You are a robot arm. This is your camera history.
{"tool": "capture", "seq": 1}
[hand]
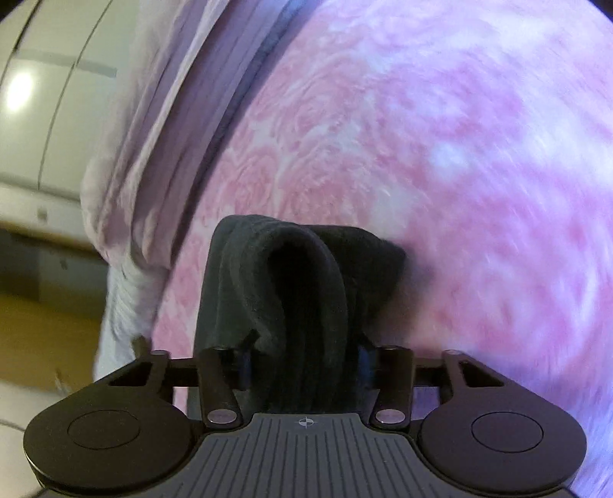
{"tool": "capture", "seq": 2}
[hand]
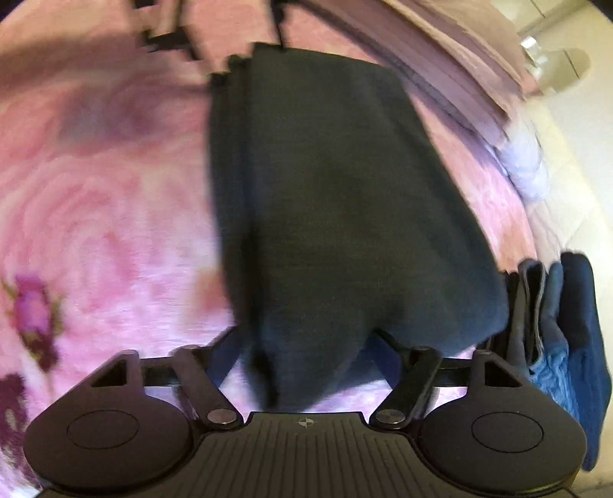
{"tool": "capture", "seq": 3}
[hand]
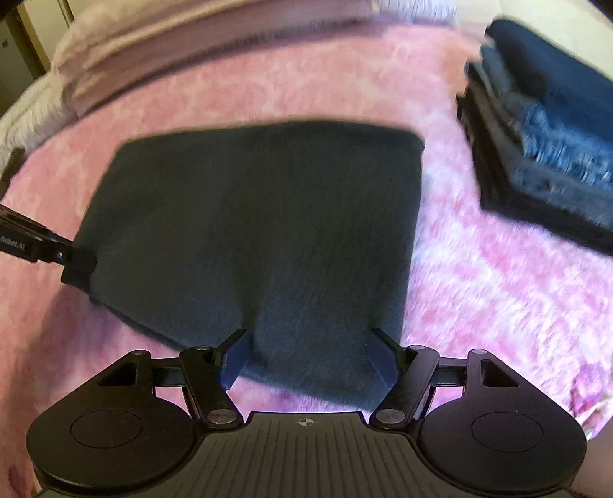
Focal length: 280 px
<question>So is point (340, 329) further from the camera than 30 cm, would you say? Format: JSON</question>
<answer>{"value": false}</answer>
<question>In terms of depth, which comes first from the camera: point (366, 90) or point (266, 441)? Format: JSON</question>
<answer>{"value": "point (266, 441)"}</answer>
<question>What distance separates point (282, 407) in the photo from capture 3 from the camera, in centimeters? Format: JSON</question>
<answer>{"value_cm": 17.7}</answer>
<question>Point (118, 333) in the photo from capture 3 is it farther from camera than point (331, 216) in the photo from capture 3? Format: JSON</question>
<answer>{"value": true}</answer>
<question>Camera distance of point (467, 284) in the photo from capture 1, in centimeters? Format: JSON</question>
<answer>{"value_cm": 12.2}</answer>
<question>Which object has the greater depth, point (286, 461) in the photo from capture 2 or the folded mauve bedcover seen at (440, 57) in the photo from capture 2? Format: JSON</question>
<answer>{"value": "folded mauve bedcover seen at (440, 57) in the photo from capture 2"}</answer>
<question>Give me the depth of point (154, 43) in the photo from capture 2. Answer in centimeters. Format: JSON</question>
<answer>{"value_cm": 14.8}</answer>
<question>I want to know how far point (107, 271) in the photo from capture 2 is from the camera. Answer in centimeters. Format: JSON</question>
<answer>{"value_cm": 12.8}</answer>
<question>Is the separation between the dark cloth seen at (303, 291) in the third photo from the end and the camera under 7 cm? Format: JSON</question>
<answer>{"value": false}</answer>
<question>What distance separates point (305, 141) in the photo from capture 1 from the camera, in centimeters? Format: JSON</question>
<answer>{"value_cm": 25.9}</answer>
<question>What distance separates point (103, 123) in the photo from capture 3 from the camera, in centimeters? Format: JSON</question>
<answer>{"value_cm": 39.8}</answer>
